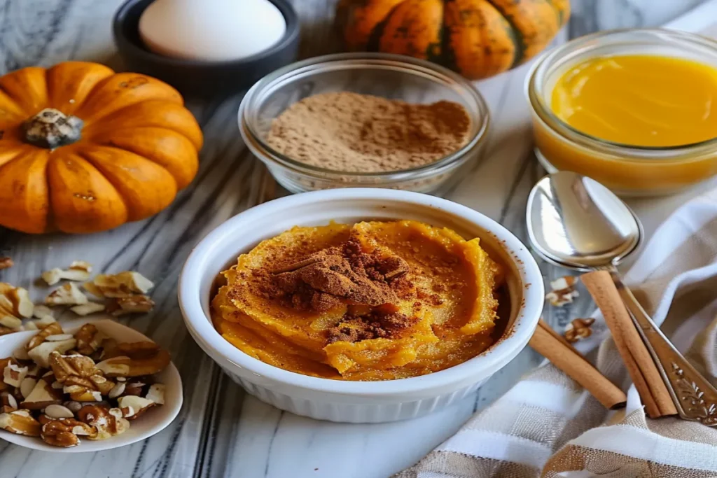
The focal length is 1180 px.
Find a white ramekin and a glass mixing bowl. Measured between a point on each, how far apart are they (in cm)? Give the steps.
White ramekin: at (356, 392), depth ≈ 35.9 cm
Glass mixing bowl: at (365, 83), depth ≈ 52.1 cm
Offset across the image ≈ 11.5 cm
Depth offset = 52.1 - 35.9 = 16.2 cm
Straight-line distance = √(offset across the image² + depth offset²) = √(11.5² + 16.2²) = 19.9 cm
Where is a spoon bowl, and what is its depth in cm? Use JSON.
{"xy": [580, 222], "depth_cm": 44.6}
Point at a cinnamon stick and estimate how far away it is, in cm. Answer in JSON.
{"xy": [630, 346], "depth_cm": 39.6}
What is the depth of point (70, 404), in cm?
38.0
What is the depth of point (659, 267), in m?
0.429
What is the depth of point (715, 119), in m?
0.470
